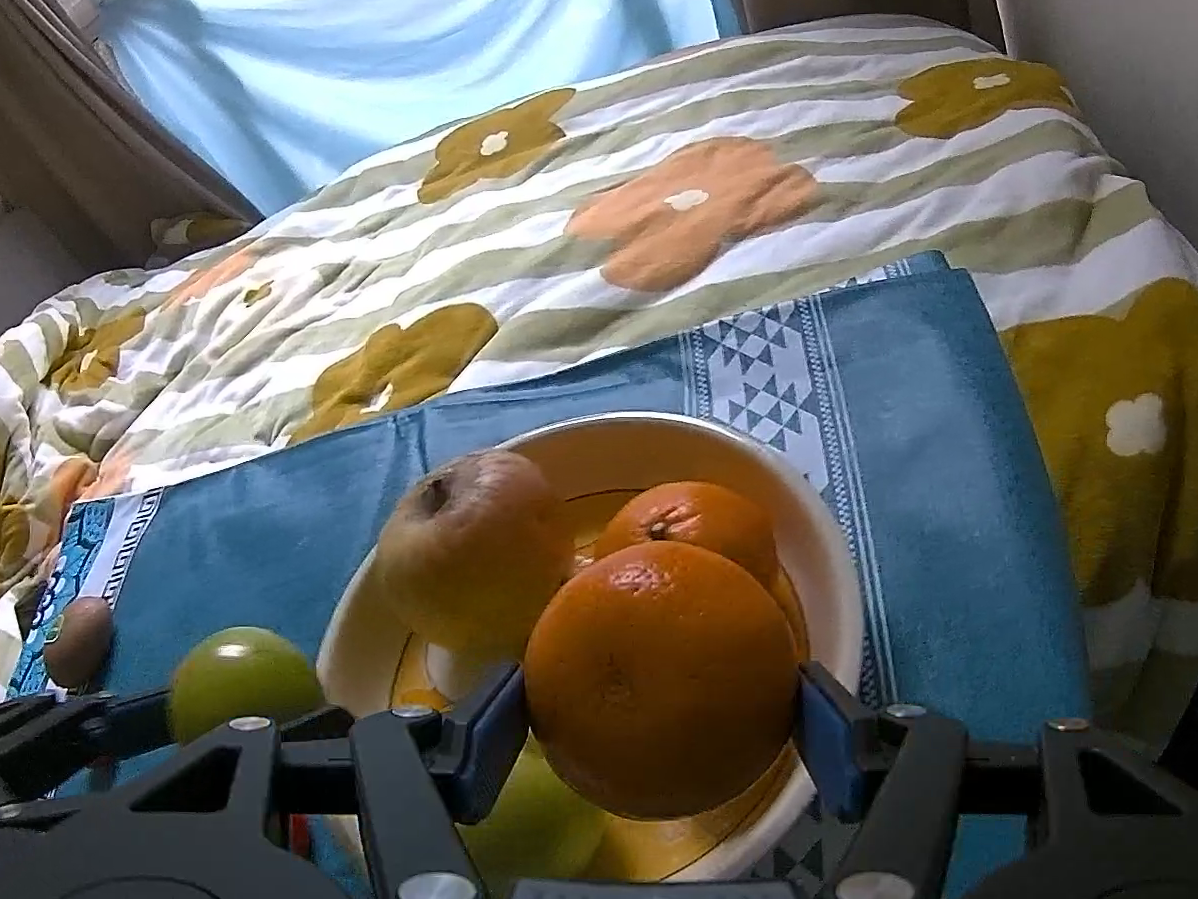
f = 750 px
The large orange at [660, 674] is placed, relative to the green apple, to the right in this shot.
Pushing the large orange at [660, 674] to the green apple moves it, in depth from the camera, farther
